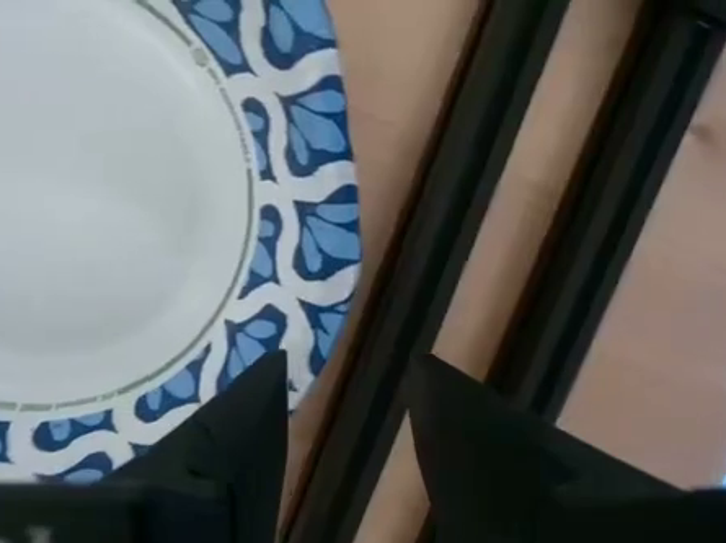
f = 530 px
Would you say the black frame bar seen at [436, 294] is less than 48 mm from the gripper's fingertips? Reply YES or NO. NO.
